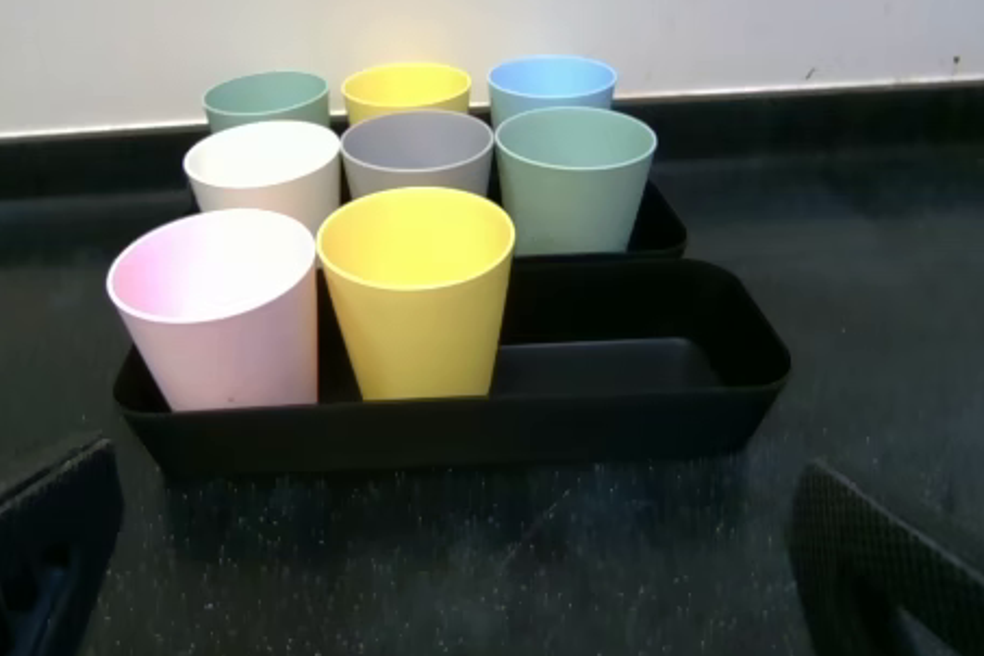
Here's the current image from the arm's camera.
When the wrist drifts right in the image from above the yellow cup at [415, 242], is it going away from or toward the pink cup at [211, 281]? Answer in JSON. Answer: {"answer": "away from"}
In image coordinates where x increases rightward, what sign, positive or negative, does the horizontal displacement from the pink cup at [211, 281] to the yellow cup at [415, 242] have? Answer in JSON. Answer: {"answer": "positive"}
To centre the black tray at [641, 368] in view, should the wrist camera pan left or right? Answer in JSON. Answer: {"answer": "right"}
